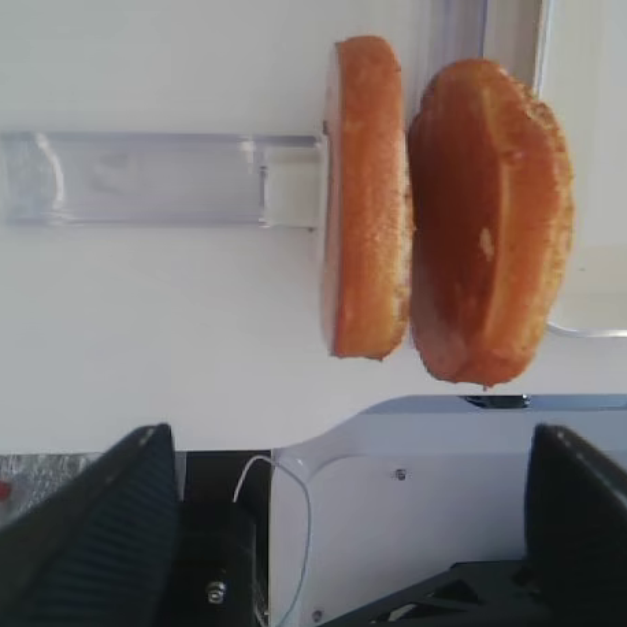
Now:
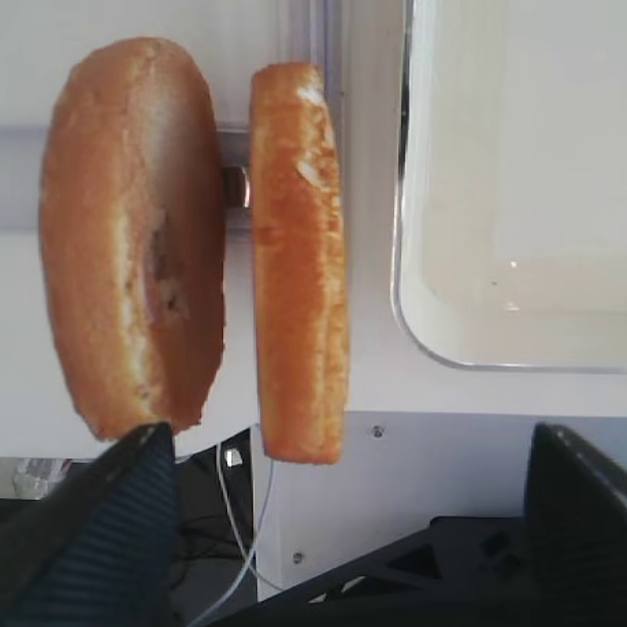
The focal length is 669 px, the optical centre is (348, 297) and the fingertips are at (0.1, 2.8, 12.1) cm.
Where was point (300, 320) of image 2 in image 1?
[538, 219]
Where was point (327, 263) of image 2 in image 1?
[560, 175]
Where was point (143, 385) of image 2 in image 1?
[401, 284]
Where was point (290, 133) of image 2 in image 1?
[509, 92]
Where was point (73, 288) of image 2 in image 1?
[367, 196]
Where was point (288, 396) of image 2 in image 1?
[520, 288]
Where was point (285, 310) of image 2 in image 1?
[526, 212]
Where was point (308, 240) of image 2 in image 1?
[543, 159]
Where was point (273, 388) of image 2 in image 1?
[510, 280]
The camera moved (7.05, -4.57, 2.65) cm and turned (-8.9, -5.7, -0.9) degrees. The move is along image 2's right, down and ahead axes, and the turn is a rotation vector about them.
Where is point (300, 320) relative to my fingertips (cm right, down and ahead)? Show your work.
In image 1: (538, 219)
Lens distortion: small
Corrected for the turn = (538, 219) rotated by (8.9, 5.7, 0.9) degrees = (622, 110)
Shift in x = 622 - 300 = 322 px
Pixels from centre = 622 - 348 = 274 px
Depth = (focal length · move right - pixels from centre · move ahead) / shift = (669 · 7.05 - 274 · 2.65) / 322 = (4716.45 - 726.1) / 322 = 3990.35 / 322 = 12.4 cm
Right of the camera = (x - centre x) · depth / focal length = (300 - 348) · 12.4 / 669 = -0.9 cm
Down from the camera = (y - centre y) · depth / focal length = (320 - 297) · 12.4 / 669 = 0.4 cm
Offset = (right, down, depth) - fingertips = (-0.9, 0.4, 12.4) - (0.1, 2.8, 12.1) = (-1.0, -2.4, 0.3) cm
Between the fingers? no
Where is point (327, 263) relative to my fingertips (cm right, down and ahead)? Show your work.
In image 1: (560, 175)
Lens distortion: small
Corrected for the turn = (560, 175) rotated by (8.9, 5.7, 0.9) degrees = (650, 61)
Shift in x = 650 - 327 = 323 px
Pixels from centre = 650 - 348 = 302 px
Depth = (focal length · move right - pixels from centre · move ahead) / shift = (669 · 7.05 - 302 · 2.65) / 323 = (4716.45 - 800.3) / 323 = 3916.15 / 323 = 12.1 cm
Right of the camera = (x - centre x) · depth / focal length = (327 - 348) · 12.1 / 669 = -0.4 cm
Down from the camera = (y - centre y) · depth / focal length = (263 - 297) · 12.1 / 669 = -0.6 cm
Offset = (right, down, depth) - fingertips = (-0.4, -0.6, 12.1) - (0.1, 2.8, 12.1) = (-0.5, -3.4, 0.0) cm
Between the fingers? no
